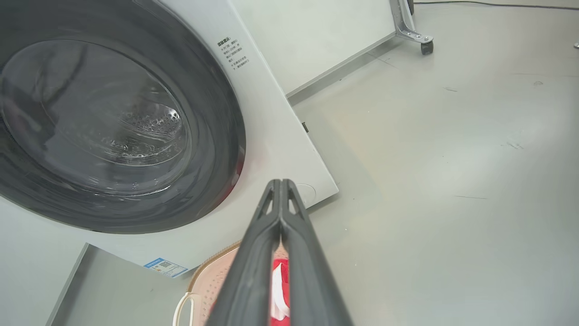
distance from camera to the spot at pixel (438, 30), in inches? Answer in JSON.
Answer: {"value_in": 39.4}
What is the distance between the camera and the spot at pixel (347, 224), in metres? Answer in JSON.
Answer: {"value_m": 0.594}
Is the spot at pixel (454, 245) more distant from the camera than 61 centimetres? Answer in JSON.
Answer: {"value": false}
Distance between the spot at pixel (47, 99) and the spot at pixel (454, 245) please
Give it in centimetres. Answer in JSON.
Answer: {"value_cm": 81.4}
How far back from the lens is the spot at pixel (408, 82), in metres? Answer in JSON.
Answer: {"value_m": 0.866}
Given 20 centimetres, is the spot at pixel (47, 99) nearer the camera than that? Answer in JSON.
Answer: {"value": false}
